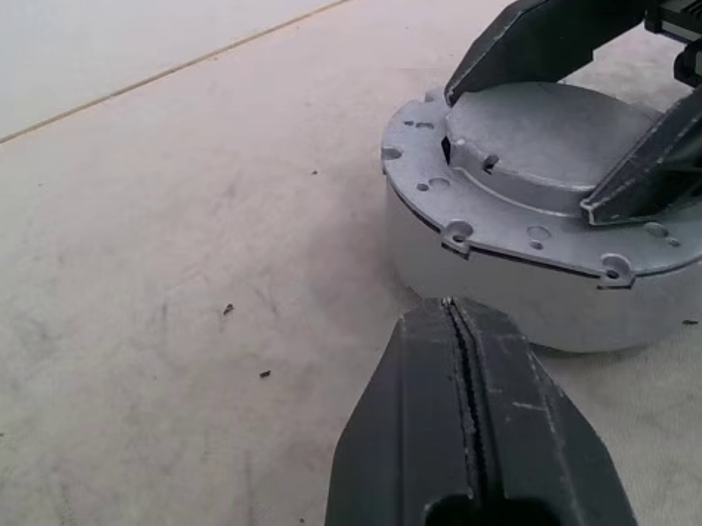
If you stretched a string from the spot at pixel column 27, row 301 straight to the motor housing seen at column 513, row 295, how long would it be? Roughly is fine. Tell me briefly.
Approximately 0.14 m.
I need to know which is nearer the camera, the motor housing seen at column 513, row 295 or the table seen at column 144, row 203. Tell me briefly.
Should be the motor housing.
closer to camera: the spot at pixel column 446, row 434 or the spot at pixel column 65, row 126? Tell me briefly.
The spot at pixel column 446, row 434 is closest.
